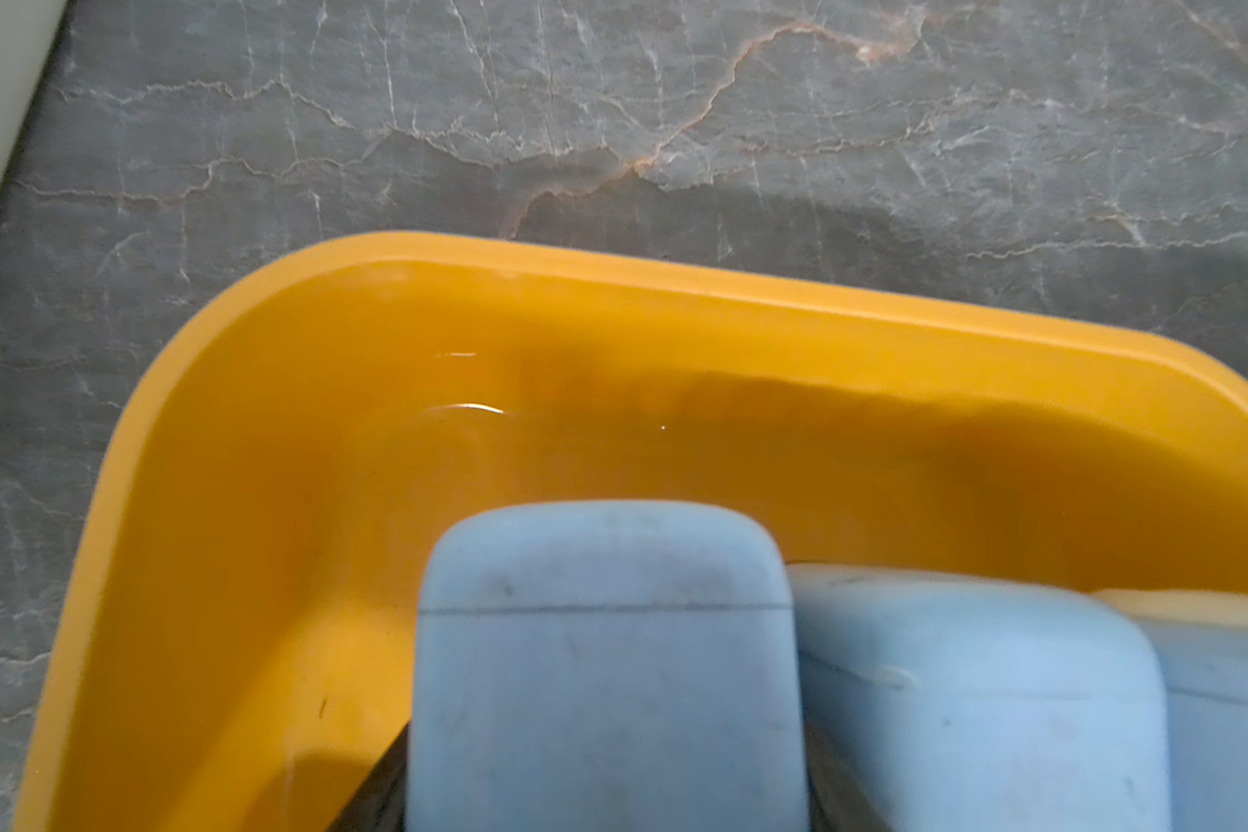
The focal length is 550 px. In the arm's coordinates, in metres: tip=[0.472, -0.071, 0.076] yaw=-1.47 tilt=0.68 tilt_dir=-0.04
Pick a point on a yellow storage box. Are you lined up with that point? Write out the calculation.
Yellow storage box: at (406, 254)
Where the gripper would land if lowered vertically: (602, 754)
Error right in the picture ≈ -0.038 m
Error up in the picture ≈ 0.085 m
Picture right, in the arm's axes = (cos(yaw), sin(yaw)) = (cos(-1.47), sin(-1.47)) = (0.101, -0.995)
Picture up, in the arm's axes = (-sin(yaw), cos(yaw)) = (0.995, 0.101)
Move = error right × picture right + error up × picture up = -0.038 × (0.101, -0.995) + 0.085 × (0.995, 0.101) = (0.081, 0.046) m
Target = tip + move = (0.472, -0.071) + (0.081, 0.046) = (0.553, -0.025) m
Length of the move = √(0.081² + 0.046²) = 0.093 m
Lined up (within 0.02 m)? 0.093 ≥ 0.02, so no
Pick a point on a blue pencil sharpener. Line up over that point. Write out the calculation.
Blue pencil sharpener: at (604, 580)
Where the gripper would land if lowered vertically: (602, 754)
Error right in the picture ≈ -0.003 m
Error up in the picture ≈ 0.028 m
Picture right, in the arm's axes = (cos(yaw), sin(yaw)) = (cos(-1.47), sin(-1.47)) = (0.101, -0.995)
Picture up, in the arm's axes = (-sin(yaw), cos(yaw)) = (0.995, 0.101)
Move = error right × picture right + error up × picture up = -0.003 × (0.101, -0.995) + 0.028 × (0.995, 0.101) = (0.028, 0.006) m
Target = tip + move = (0.472, -0.071) + (0.028, 0.006) = (0.500, -0.065) m
Length of the move = √(0.028² + 0.006²) = 0.029 m
Lined up already (within 0.02 m)? 0.029 ≥ 0.02, so no
